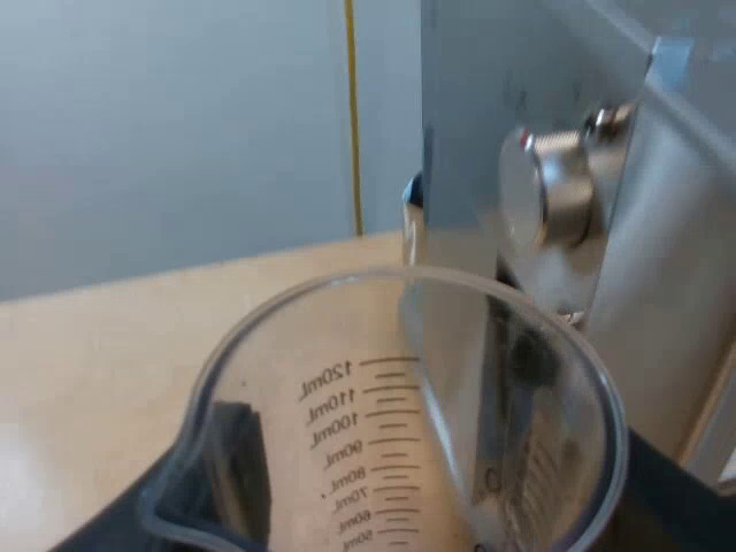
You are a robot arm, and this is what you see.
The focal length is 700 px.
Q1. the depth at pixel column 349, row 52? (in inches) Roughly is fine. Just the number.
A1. 39

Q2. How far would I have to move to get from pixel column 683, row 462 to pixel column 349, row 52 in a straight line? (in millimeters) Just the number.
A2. 916

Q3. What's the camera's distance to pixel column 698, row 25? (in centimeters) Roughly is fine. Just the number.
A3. 19

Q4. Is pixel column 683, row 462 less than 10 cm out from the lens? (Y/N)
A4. N

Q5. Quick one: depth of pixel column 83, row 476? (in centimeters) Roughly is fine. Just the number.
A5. 48

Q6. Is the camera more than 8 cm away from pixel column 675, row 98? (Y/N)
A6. Y

